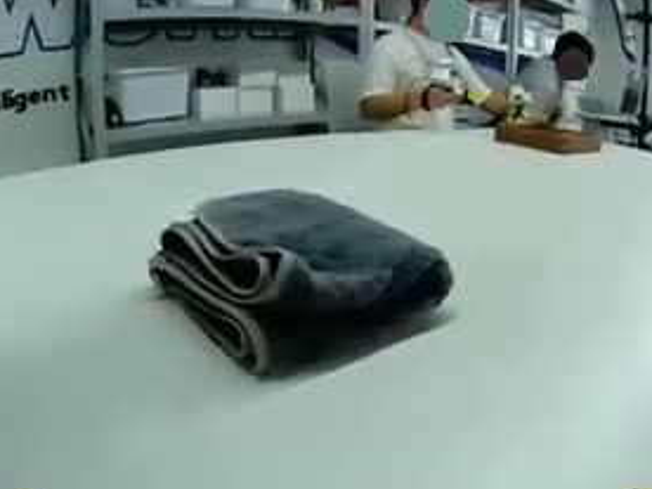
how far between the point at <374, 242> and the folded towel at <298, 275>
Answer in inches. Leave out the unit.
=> 3.5
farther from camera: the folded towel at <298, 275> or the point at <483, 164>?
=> point at <483, 164>
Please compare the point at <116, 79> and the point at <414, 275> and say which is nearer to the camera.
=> point at <414, 275>
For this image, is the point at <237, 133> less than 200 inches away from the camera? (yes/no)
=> Yes.
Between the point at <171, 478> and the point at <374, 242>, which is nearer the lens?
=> point at <171, 478>
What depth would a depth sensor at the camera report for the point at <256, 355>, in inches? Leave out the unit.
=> 11.9
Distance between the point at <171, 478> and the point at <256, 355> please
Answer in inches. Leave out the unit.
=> 4.0
